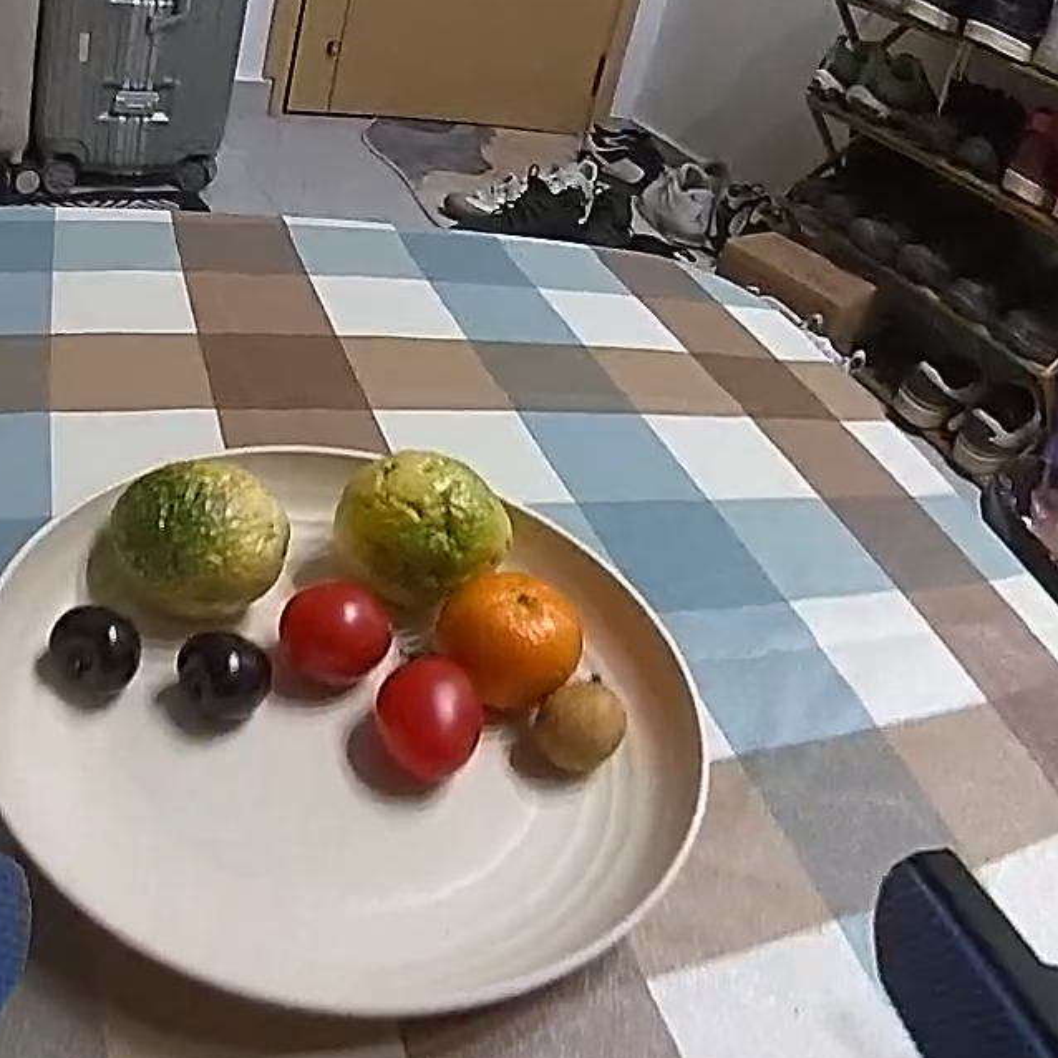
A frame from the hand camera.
For a robot that picked up the red fruit at column 427, row 708, which way would it carry it to reach the plate at column 261, row 859, left or right in the frame?
Left.
Is the 20 millimeters opening of the gripper too small for the red fruit at column 427, row 708? Reply YES or NO.
YES.
